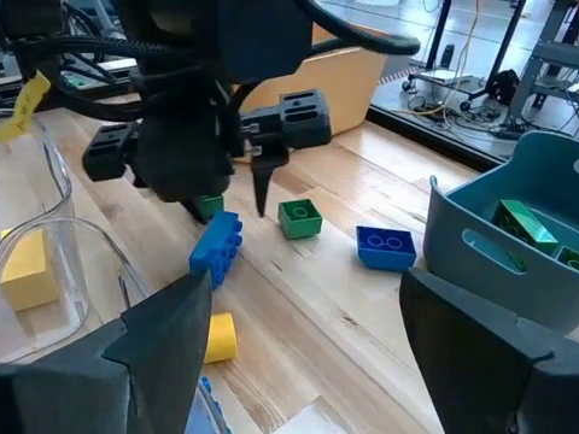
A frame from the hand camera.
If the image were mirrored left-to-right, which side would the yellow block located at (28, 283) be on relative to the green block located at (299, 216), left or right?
Right
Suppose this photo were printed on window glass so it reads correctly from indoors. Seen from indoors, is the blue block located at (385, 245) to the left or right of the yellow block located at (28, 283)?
Right
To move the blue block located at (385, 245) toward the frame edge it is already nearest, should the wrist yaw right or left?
Left
